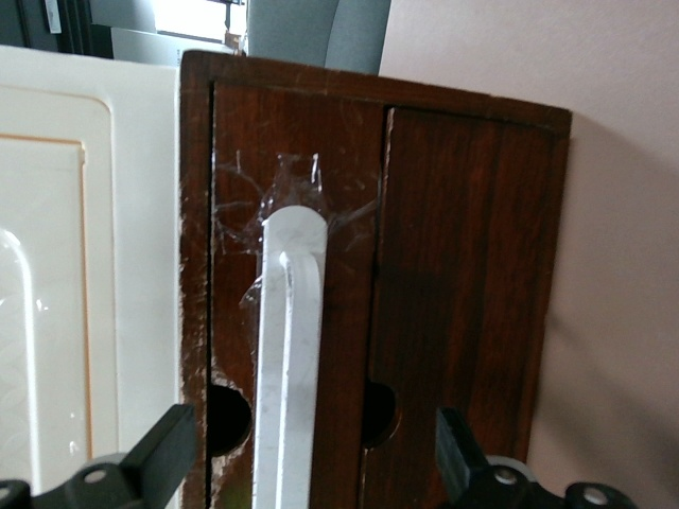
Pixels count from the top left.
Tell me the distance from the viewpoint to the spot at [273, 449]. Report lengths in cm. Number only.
20.4
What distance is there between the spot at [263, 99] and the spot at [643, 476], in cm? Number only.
25.2
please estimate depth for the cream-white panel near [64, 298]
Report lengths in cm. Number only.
18.4
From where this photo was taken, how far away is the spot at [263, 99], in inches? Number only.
7.2
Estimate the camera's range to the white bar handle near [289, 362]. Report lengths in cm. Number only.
17.2
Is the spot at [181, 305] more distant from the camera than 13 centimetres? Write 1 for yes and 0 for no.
1
